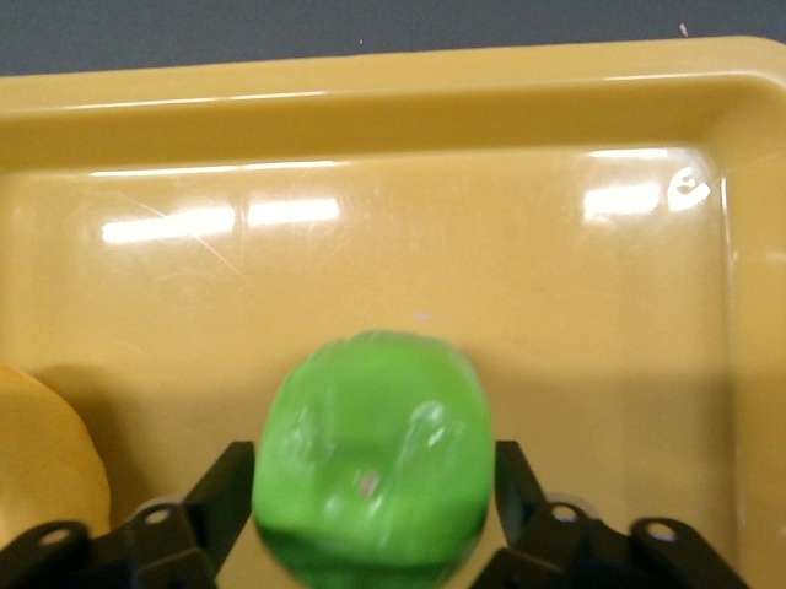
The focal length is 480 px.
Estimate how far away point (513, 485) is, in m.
0.126
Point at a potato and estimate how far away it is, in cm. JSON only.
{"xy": [43, 466], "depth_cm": 14.1}
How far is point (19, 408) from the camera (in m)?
0.143
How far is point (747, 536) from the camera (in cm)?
16.9
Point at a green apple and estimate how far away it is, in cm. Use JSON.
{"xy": [375, 455], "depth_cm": 11.9}
